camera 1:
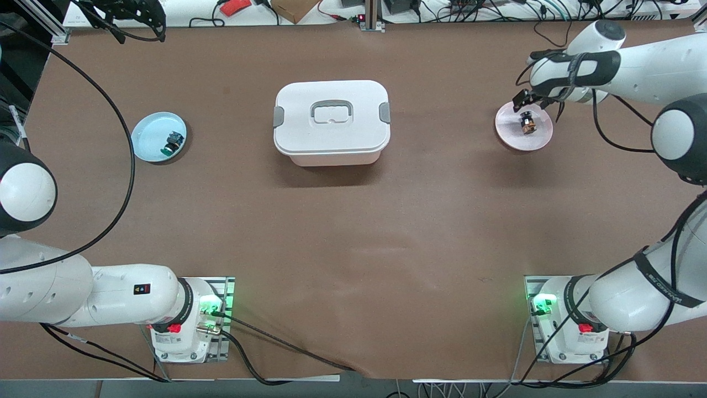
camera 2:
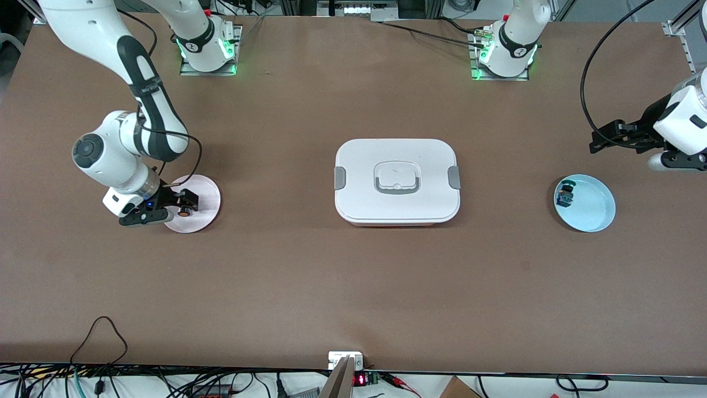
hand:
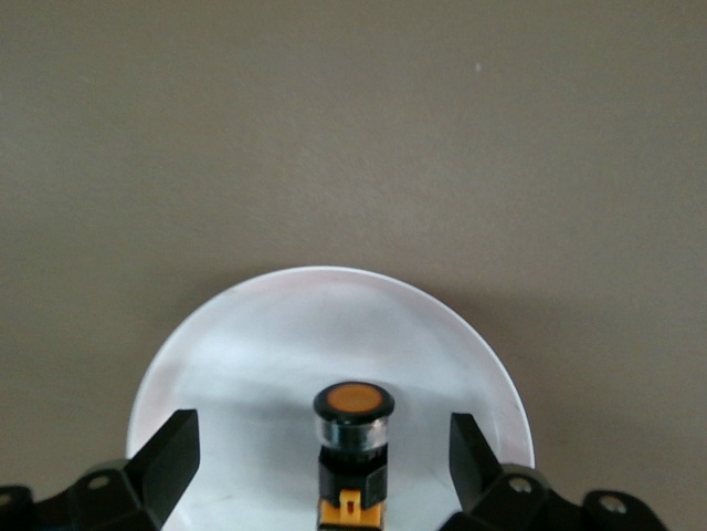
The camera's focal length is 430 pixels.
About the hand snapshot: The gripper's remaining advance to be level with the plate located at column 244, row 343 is 0.043 m.
